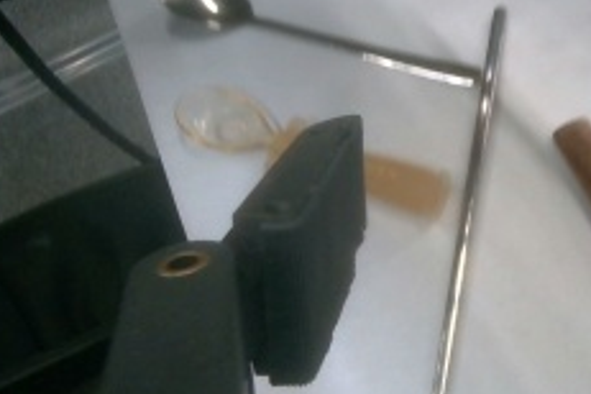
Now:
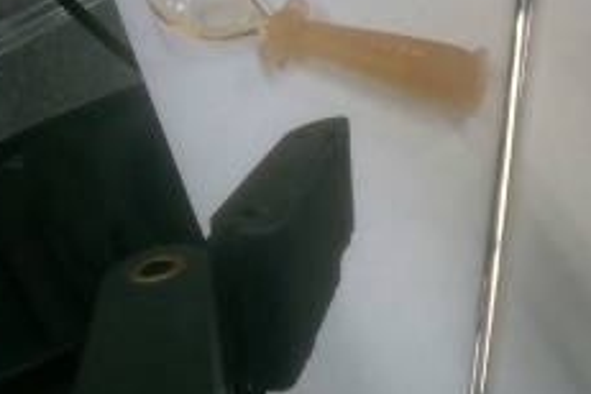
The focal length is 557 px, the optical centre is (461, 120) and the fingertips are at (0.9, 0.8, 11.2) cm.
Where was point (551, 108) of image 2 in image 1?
[498, 217]
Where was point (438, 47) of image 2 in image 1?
[409, 163]
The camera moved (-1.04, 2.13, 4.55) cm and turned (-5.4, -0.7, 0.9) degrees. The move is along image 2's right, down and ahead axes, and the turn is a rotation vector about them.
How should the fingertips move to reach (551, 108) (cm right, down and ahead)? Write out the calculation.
Same point in image 1: (498, 217)
Lens distortion: small
Without the rotation = (498, 217) rotated by (5.4, 0.7, -0.9) degrees = (505, 163)
Parallax in y = 163 − 108 = 55 px
Pixels from centre = 163 − 120 = 43 px
Depth = (focal length × move down − pixels from centre × move ahead) ÷ parallax = (557 × 2.13 − 43 × 4.55) ÷ 55 = (1186.41 − 195.65) ÷ 55 = 990.76 ÷ 55 = 18.0 cm
Right of the camera = (x − centre x) × depth ÷ focal length = (551 − 461) × 18.0 ÷ 557 = 2.9 cm
Down from the camera = (y − centre y) × depth ÷ focal length = (108 − 120) × 18.0 ÷ 557 = -0.4 cm
Offset = (right, down, depth) − fingertips = (2.9, -0.4, 18.0) − (0.9, 0.8, 11.2) = (2.0, -1.2, 6.8) cm
Is that point where the fingertips would close? no
